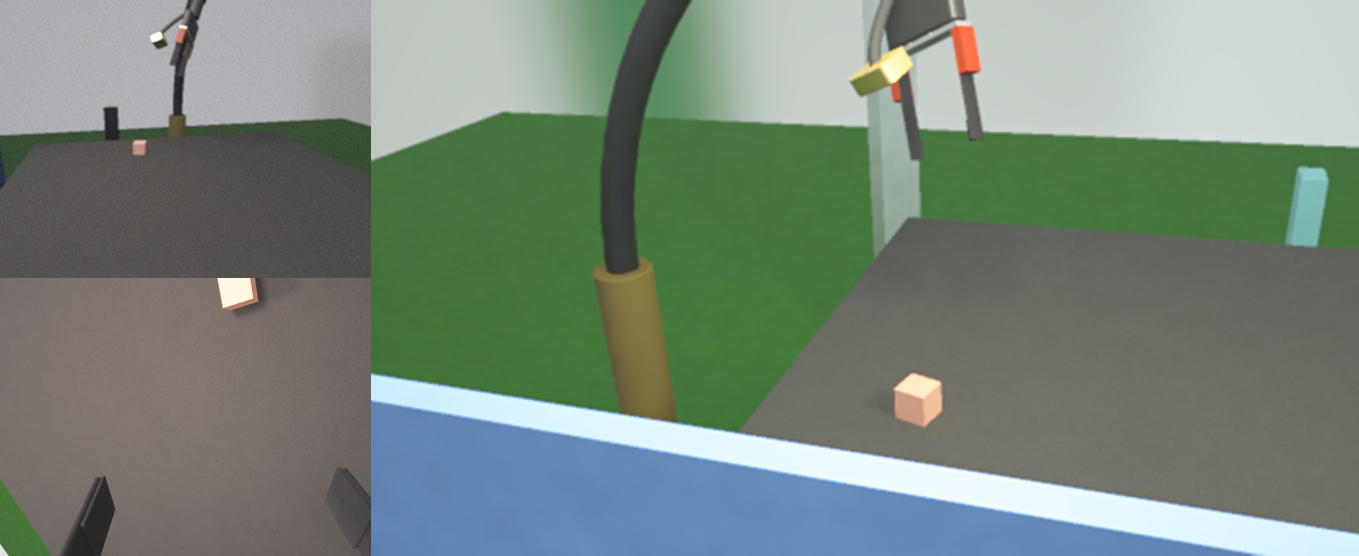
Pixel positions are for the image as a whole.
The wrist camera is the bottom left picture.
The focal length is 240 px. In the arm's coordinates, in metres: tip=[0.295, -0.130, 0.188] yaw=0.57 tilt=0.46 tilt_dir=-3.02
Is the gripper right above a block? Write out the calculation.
Block: pixel (237, 290)
Spot straight below the gripper: (279, 378)
Offset right in the image ≈ -0.054 m
Offset up in the image ≈ 0.108 m
Image right, in the arm's axes = (cos(yaw), sin(yaw)) = (cos(0.57), sin(0.57)) = (0.842, 0.540)
Image up, in the arm's axes = (-sin(yaw), cos(yaw)) = (-0.540, 0.842)
Move = offset right × image right + offset up × image up = -0.054 × (0.842, 0.540) + 0.108 × (-0.540, 0.842) = (-0.104, 0.062) m
Target = tip + move = (0.295, -0.130) + (-0.104, 0.062) = (0.191, -0.068) m
Distance to move = √((-0.104)² + 0.062²) = 0.121 m
Lined up (within 0.02 m)? 0.121 ≥ 0.02, so no
